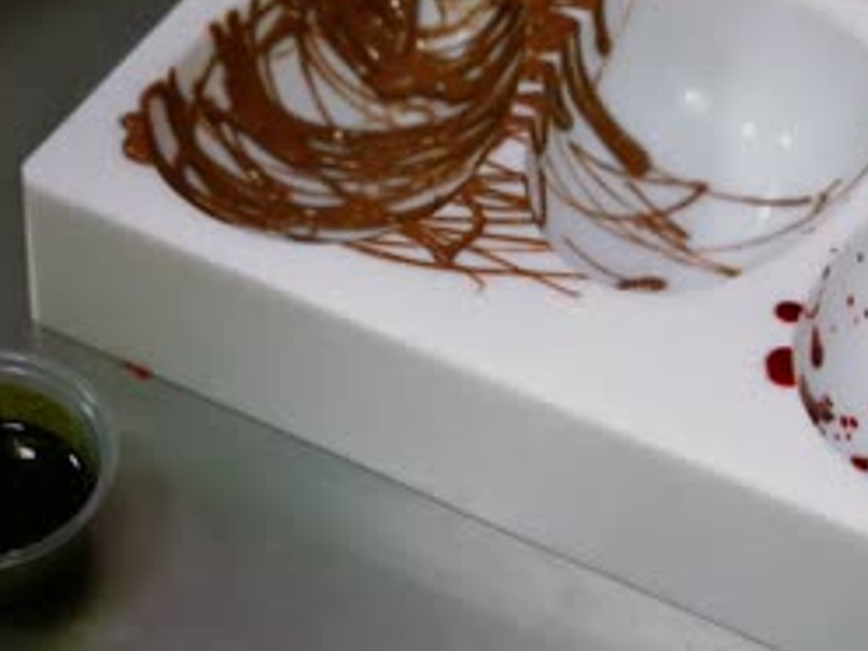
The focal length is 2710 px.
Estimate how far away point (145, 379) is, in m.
0.637
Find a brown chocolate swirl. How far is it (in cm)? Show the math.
Position in the image: (393, 82)
Edge pixels: (127, 152), (603, 26)
Apparent size = sqrt((603 - 127)^2 + (152 - 26)^2) = 492 px
Real size ≈ 12.0 cm
Depth = focal length * real size / apparent size = 2710 * 12.0 / 492 = 66.1 cm
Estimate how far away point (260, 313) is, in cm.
59.8
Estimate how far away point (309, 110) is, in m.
0.667
